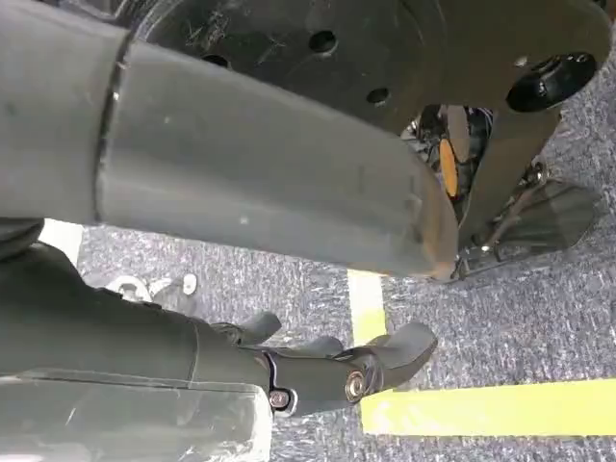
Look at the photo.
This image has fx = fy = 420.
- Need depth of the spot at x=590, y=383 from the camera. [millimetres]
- 523mm.
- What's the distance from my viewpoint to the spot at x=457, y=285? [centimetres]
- 65.6cm.
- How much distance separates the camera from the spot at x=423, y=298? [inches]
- 27.1in.
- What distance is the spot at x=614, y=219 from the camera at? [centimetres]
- 54.6cm.
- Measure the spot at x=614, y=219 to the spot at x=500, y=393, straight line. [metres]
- 0.288m.
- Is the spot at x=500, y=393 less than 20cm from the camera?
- No.
